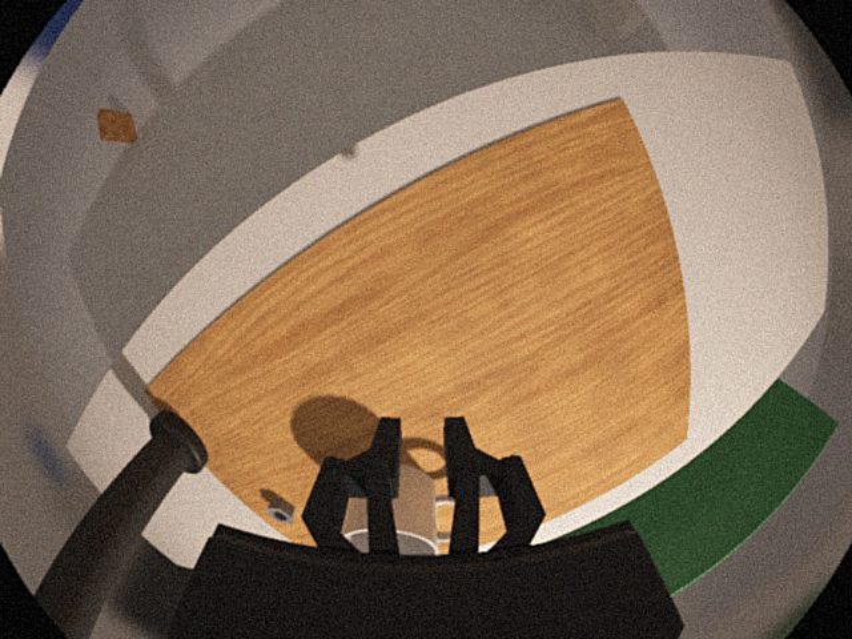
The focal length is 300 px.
Operator: Sideways move to line up with the nut at (284, 507), please. Measure in inches.
Robot: 7 inches to the left
Operator: Moving forward 2 inches along where it's aimed, does the hand stay short of the nut at (284, 507)?
Robot: Yes
Operator: The gripper needs to line up with the surface at (214, 490); what side-to-side move does that take? Measure in inches.
Robot: 12 inches to the left
Operator: How far off is the mug at (408, 515) from the hand's fingertips? Measure in inches.
Robot: Roughly 6 inches
Operator: Along the approach direction, how far must the gripper still advance to reach the surface at (246, 405)? Measure in inches.
Robot: Roughly 4 inches
Operator: The surface at (246, 405) sideways from the fingers: how far? Measure in inches.
Robot: 7 inches to the left
Operator: fingertips to the surface at (370, 392), forward component along the gripper's pointing direction only? Measure in inches.
Robot: Roughly 4 inches
